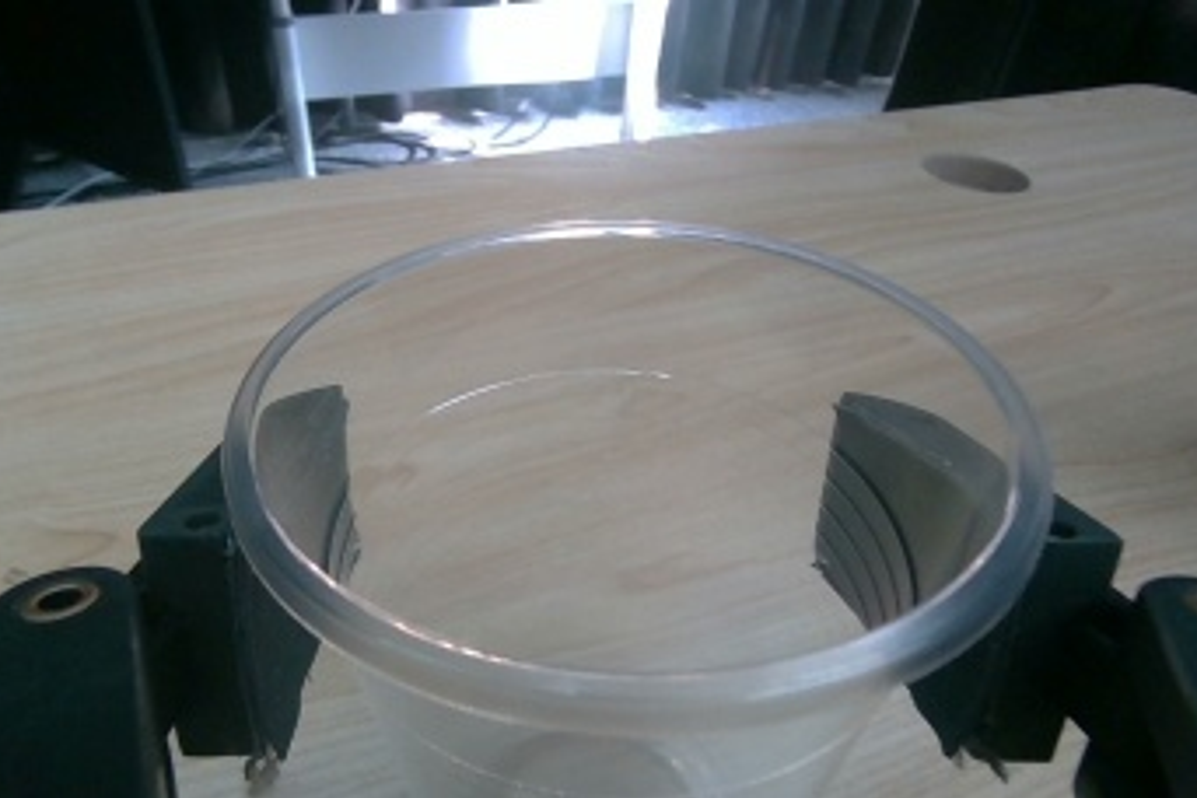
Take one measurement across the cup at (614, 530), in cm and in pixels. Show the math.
Actual span ≈ 7.4 cm
Endpoints: (236, 530), (1044, 530)
Span in the image = 1044 − 236 = 808 px
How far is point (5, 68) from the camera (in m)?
1.530
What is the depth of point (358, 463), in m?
0.115
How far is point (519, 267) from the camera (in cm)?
12.9
